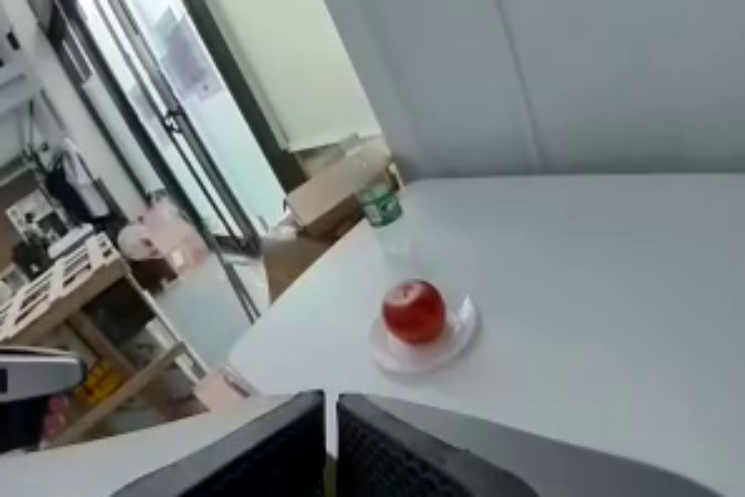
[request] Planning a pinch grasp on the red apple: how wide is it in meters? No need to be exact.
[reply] Around 0.07 metres
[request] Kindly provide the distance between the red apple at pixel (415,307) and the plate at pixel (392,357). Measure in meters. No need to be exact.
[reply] Around 0.07 metres
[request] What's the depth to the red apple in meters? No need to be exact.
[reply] Around 0.43 metres
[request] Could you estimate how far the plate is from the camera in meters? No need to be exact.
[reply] Around 0.43 metres
